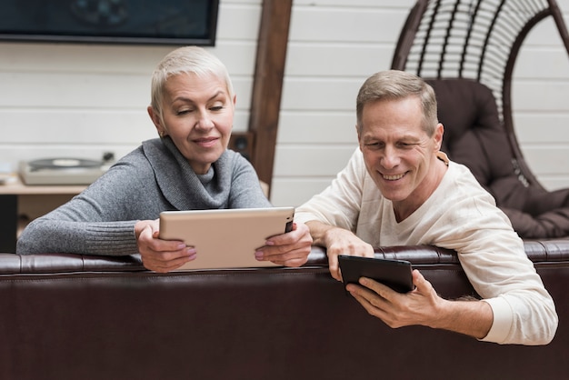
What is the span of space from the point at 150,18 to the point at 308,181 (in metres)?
1.16

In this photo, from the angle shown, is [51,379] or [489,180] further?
[489,180]

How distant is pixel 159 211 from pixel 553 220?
1925 millimetres

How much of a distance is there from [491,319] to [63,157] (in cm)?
268

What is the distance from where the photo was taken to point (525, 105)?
473 cm

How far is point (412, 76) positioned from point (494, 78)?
240cm

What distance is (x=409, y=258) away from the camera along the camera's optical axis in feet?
6.60

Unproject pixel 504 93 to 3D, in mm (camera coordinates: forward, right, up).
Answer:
(4219, 1058, 467)

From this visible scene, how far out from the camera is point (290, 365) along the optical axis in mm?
2023

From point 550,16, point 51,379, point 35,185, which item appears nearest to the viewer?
point 51,379

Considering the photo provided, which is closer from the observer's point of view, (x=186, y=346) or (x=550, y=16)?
(x=186, y=346)

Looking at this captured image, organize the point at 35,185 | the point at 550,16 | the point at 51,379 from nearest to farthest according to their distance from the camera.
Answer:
the point at 51,379
the point at 35,185
the point at 550,16

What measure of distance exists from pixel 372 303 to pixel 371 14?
2.63 m

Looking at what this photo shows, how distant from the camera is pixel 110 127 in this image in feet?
13.6

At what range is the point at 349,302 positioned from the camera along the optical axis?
2008 mm

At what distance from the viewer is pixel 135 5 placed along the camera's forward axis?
398 centimetres

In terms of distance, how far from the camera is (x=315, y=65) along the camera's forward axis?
430 cm

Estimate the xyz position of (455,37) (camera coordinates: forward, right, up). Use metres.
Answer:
(4.31, 0.84, 0.75)

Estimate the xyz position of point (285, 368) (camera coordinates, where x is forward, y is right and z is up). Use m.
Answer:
(2.02, 0.00, -0.41)

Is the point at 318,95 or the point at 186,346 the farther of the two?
the point at 318,95

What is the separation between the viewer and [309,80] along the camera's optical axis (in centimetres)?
432

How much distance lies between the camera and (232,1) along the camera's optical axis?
409 centimetres

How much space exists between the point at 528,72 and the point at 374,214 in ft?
8.53
